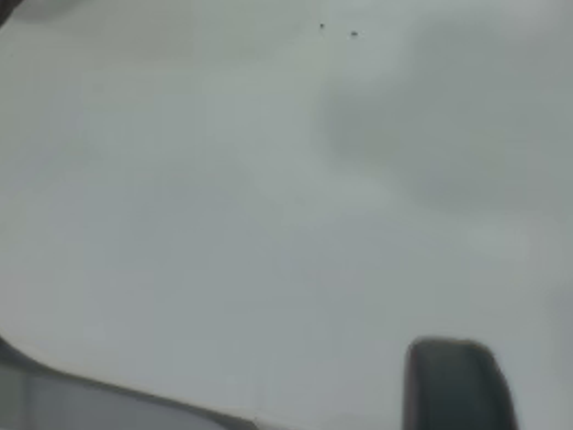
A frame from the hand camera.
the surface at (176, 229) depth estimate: 0.417 meters
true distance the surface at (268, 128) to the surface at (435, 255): 0.064 meters
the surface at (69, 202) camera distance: 0.417 meters
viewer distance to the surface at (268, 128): 0.407 meters
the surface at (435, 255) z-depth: 0.413 meters
